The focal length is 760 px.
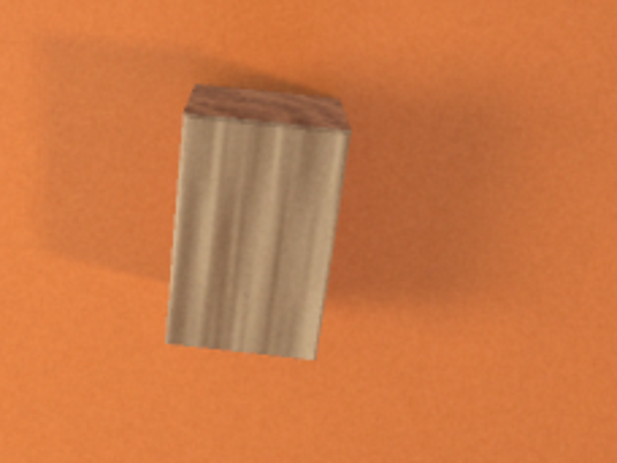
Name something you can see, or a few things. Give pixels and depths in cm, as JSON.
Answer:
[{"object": "block", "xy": [255, 220], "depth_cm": 19.9}]

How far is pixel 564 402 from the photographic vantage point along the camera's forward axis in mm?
269

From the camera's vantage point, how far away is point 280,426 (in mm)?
268

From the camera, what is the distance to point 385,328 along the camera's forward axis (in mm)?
255

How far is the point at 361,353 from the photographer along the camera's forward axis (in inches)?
10.15

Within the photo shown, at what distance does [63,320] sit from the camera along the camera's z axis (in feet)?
0.81

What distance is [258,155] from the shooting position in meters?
0.19

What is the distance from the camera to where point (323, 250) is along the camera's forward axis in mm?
203
